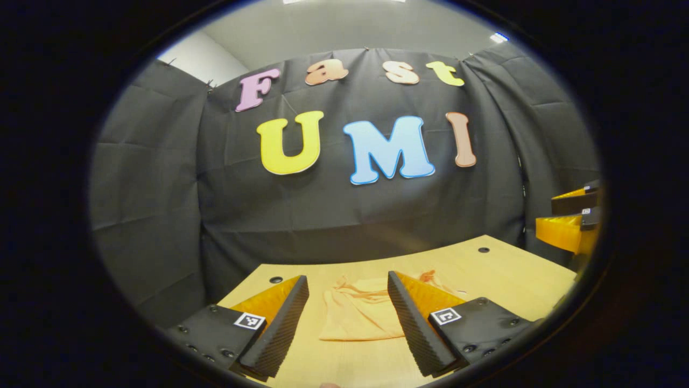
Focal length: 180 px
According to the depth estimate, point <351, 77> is seventy-five centimetres from the camera.
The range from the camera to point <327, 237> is seventy-six centimetres.
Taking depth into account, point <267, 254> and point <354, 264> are forty-six centimetres apart.
